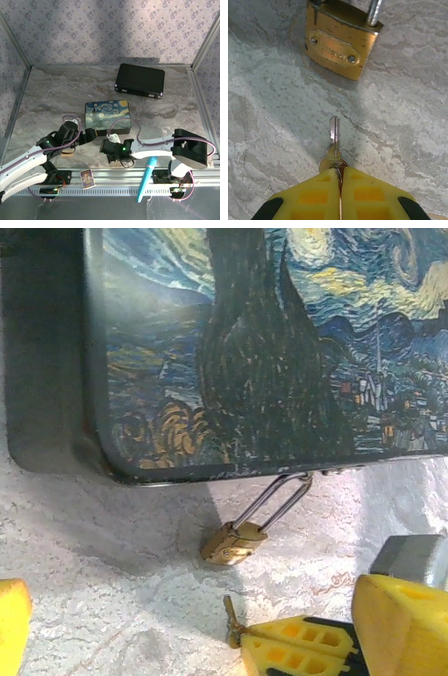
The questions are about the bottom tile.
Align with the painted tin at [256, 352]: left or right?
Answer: right
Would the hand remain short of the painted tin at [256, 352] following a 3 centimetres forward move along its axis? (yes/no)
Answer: Yes
